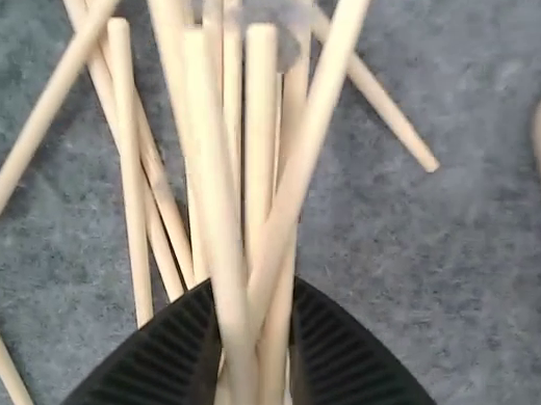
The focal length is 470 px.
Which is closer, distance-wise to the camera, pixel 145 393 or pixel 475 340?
pixel 145 393

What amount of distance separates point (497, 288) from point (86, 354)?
151 millimetres

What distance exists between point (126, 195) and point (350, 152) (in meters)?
0.07

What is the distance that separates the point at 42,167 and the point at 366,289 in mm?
114

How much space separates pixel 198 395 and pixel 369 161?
9.1 cm

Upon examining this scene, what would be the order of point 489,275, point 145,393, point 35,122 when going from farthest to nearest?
1. point 489,275
2. point 35,122
3. point 145,393

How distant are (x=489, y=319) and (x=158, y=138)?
13.4cm

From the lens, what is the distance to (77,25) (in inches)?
5.26

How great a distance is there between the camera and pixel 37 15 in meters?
0.14

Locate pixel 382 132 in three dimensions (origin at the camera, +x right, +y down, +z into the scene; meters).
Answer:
(0.035, -0.022, 0.147)

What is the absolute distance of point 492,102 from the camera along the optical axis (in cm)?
14.4

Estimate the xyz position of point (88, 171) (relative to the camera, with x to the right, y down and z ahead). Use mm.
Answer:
(-57, -10, 151)

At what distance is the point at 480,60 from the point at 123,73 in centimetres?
10.5

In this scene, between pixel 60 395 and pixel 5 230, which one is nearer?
pixel 5 230

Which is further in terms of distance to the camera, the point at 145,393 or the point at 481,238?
the point at 481,238

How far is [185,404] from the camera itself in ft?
0.28

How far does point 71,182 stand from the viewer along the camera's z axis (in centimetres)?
15.3

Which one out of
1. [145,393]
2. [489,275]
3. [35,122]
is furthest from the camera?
[489,275]

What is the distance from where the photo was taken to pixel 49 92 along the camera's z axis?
14.0cm

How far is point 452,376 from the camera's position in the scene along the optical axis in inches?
7.05

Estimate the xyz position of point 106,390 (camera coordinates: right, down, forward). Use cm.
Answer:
(-2.9, 3.4, 8.6)

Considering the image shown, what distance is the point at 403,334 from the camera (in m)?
0.17

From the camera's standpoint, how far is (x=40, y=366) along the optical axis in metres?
0.18
